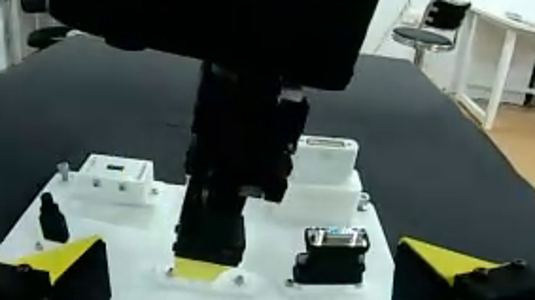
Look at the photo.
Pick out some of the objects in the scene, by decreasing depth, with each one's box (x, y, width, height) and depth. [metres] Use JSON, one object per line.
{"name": "black office chair", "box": [391, 0, 80, 68], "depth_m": 1.836}
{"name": "white plastic block", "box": [278, 172, 85, 56], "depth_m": 0.266}
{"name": "white plastic block", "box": [68, 155, 85, 51], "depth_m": 0.265}
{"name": "black connector", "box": [40, 192, 30, 51], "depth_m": 0.201}

